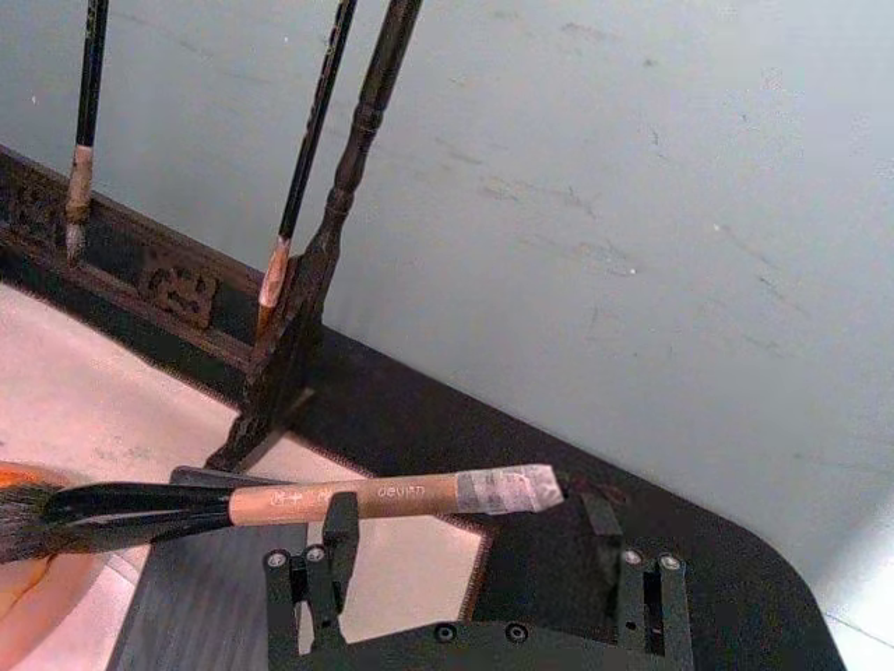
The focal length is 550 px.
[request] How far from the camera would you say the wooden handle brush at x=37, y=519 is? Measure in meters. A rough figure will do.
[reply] about 0.18 meters
